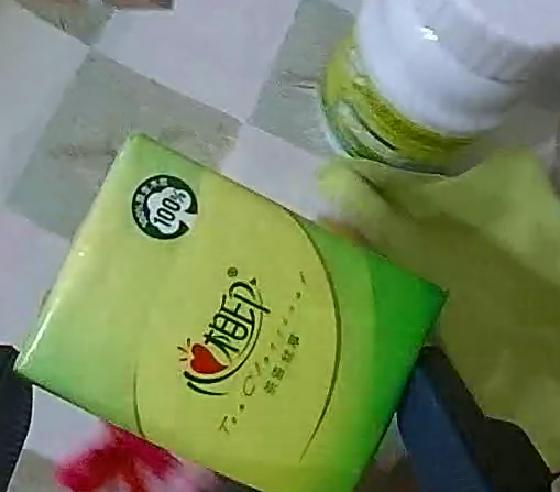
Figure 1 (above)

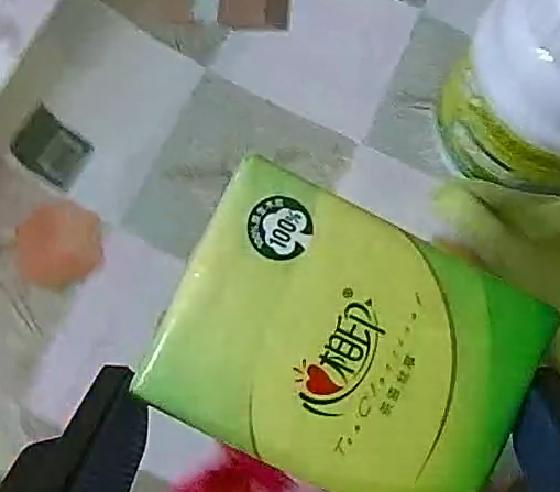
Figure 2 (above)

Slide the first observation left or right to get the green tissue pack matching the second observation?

Right.

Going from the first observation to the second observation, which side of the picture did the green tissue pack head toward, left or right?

Right.

